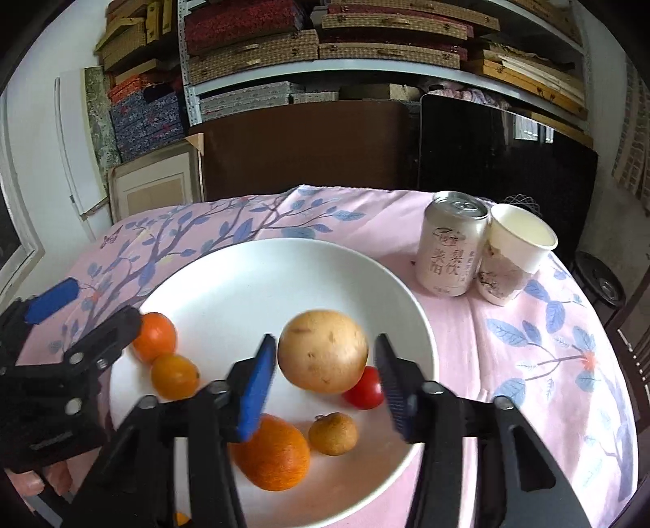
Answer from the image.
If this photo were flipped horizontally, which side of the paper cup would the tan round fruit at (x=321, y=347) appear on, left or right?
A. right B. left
A

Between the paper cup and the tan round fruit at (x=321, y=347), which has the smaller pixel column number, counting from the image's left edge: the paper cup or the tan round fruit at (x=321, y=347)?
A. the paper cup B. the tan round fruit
B

